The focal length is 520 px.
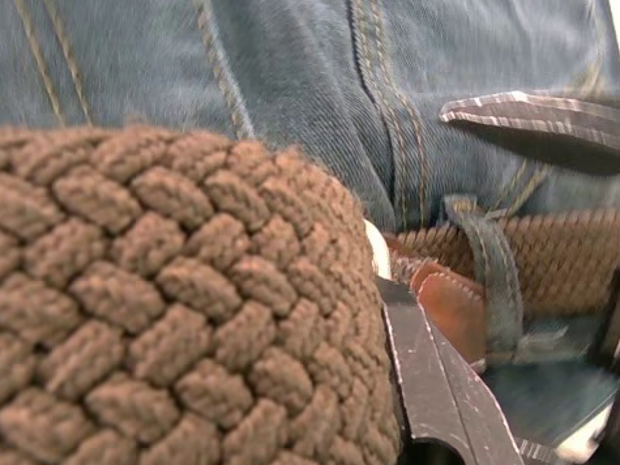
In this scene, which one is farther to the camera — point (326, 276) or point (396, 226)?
point (396, 226)

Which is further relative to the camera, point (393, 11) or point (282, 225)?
point (393, 11)

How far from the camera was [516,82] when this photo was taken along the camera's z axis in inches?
8.97

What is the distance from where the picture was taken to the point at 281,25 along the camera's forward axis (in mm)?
155

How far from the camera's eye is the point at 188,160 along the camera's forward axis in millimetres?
53

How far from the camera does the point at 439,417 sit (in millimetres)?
61

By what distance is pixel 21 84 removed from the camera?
0.111 m

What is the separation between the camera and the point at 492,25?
0.230 metres

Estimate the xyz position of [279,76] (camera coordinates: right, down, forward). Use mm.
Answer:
(-9, -44, 149)

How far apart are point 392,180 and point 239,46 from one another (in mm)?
61

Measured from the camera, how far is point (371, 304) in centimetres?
6.5

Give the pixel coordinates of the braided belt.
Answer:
(119, 366)

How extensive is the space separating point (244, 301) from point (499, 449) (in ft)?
0.118

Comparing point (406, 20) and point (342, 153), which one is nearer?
point (342, 153)

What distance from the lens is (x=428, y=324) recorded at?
0.074 meters

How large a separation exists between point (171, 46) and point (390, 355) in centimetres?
10.1

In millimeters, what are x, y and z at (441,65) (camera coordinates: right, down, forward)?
(51, -64, 201)

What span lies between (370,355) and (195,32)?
109 mm
